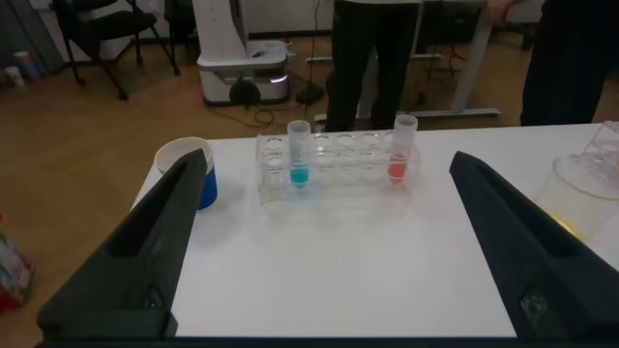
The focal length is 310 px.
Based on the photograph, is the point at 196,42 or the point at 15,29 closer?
the point at 15,29

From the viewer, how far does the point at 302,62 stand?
2.704 meters

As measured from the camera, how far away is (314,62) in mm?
2705

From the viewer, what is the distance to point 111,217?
54.77 inches

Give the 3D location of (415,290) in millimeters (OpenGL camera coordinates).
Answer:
(132, -139, -367)

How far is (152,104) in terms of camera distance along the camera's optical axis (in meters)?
2.167

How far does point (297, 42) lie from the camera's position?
3096 mm

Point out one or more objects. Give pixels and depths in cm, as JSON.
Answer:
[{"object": "rack", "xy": [328, 159], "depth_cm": 47.9}]

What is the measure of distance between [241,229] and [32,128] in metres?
2.291

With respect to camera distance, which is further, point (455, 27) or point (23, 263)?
point (455, 27)

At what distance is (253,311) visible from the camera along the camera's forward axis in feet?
1.151

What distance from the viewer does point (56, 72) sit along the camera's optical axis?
2.617 metres

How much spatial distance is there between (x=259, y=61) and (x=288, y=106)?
13.50 inches

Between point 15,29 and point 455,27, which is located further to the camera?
point 455,27

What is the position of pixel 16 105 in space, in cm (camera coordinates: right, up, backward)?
(-203.6, 47.6, -219.3)

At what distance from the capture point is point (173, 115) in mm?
2049

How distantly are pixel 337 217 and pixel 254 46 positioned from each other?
1.989m

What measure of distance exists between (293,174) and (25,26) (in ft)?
10.060
